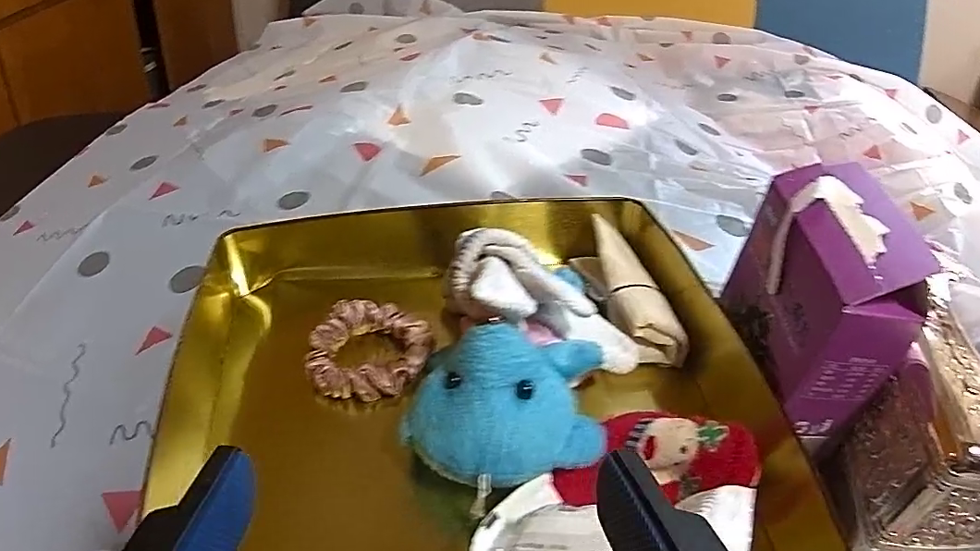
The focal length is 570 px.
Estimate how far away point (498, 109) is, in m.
0.534
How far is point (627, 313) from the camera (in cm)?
29.6
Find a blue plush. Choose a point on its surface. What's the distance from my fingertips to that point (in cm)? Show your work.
Where the fingertips would meet: pixel (422, 448), depth ~ 13.1 cm
Blue plush: pixel (492, 407), depth ~ 22.5 cm
Ahead = object depth - fingertip depth = 22.5 - 13.1 = 9.4 cm
Right of the fingertips ~ 2.8 cm
Down from the fingertips ~ 0.8 cm
Total distance = sqrt(ahead**2 + right**2 + down**2) = sqrt(9.4**2 + 2.8**2 + 0.8**2) = 9.8 cm
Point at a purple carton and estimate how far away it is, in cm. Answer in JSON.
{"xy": [831, 319], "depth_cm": 18.9}
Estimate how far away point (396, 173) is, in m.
0.475
